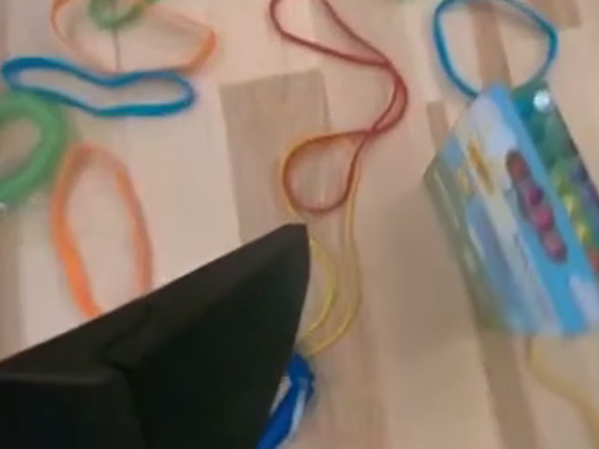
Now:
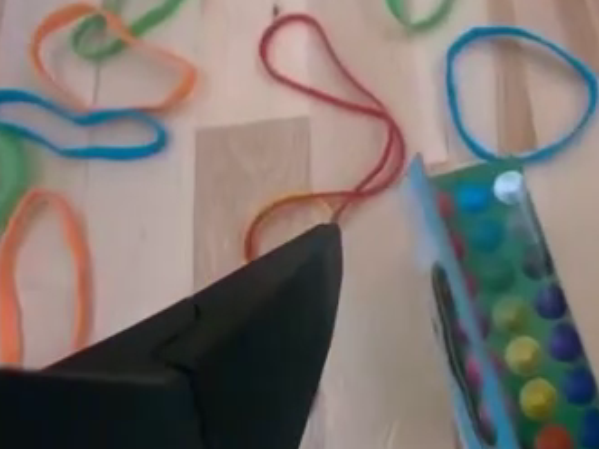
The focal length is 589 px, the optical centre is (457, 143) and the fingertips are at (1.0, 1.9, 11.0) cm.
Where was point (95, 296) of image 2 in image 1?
[150, 237]
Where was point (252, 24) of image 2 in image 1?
out of view
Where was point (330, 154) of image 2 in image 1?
[344, 100]
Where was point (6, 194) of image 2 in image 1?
[49, 151]
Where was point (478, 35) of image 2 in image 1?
out of view
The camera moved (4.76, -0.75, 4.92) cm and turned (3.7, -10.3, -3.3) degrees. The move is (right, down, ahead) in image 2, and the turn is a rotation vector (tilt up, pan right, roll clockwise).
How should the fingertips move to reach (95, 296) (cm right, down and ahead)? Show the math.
Match in image 1: (150, 237)
Lens distortion: small
With the camera's turn undone = (150, 237) rotated by (-3.7, 10.3, 3.3) degrees = (266, 254)
Shift in x = 266 - 95 = 171 px
Pixels from centre = 266 - 457 = -191 px
Depth = (focal length * move right - pixels from centre * move ahead) / shift = (589 * 4.76 - (-191) * 4.92) / 171 = (2803.64 - (-939.72)) / 171 = 3743.36 / 171 = 21.9 cm
Right of the camera ≈ -13.7 cm
Down from the camera ≈ 5.8 cm
Offset = (right, down, depth) - fingertips = (-13.7, 5.8, 21.9) - (1.0, 1.9, 11.0) = (-14.7, 3.9, 10.9) cm
Between the fingers? no
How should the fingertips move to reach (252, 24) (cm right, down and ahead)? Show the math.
Match in image 1: out of view, so can't triangulate
Depth by eye ≈ 24.8 cm
Right of the camera = (x - centre x) * depth / focal length = (252 - 457) * 24.8 / 589 = -8.6 cm
Down from the camera = (y - centre y) * depth / focal length = (24 - 143) * 24.8 / 589 = -5.0 cm
Offset = (right, down, depth) - fingertips = (-8.6, -5.0, 24.8) - (1.0, 1.9, 11.0) = (-9.6, -6.9, 13.8) cm
Between the fingers? no
